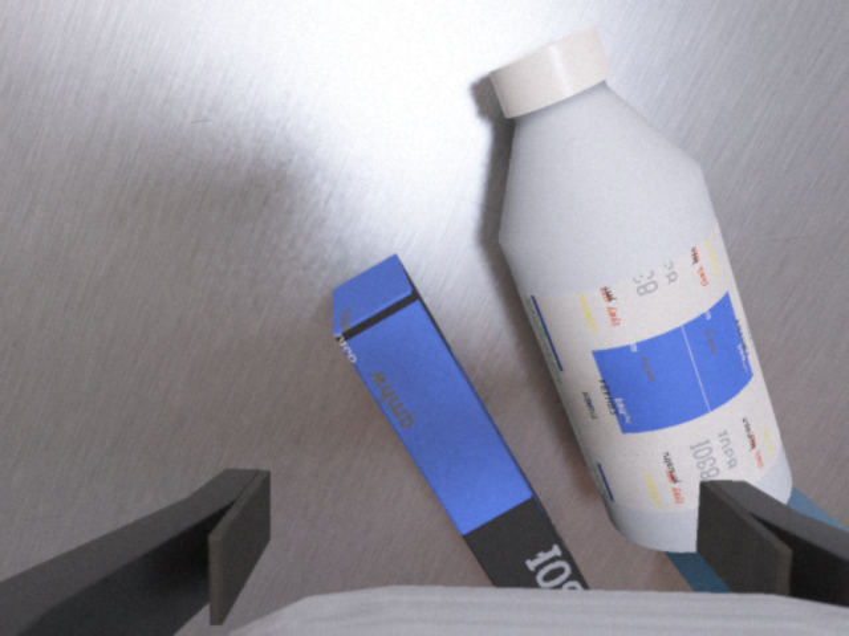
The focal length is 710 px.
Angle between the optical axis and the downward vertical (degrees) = 17
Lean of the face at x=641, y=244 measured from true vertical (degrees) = 89
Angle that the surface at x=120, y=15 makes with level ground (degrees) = 0
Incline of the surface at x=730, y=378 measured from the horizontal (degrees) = 23
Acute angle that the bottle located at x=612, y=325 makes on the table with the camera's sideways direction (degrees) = 67
